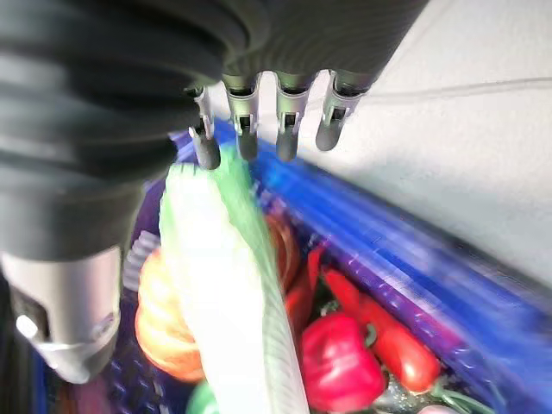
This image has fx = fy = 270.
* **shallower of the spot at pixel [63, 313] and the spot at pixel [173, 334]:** The spot at pixel [63, 313].
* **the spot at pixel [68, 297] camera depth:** 6.3 cm.
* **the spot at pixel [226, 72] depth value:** 8.7 cm.
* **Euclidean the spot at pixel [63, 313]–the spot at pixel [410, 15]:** 11.1 cm.
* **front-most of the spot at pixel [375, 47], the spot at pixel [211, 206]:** The spot at pixel [375, 47].
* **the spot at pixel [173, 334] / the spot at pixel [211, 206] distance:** 17.6 cm.
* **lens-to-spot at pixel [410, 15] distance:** 6.9 cm.
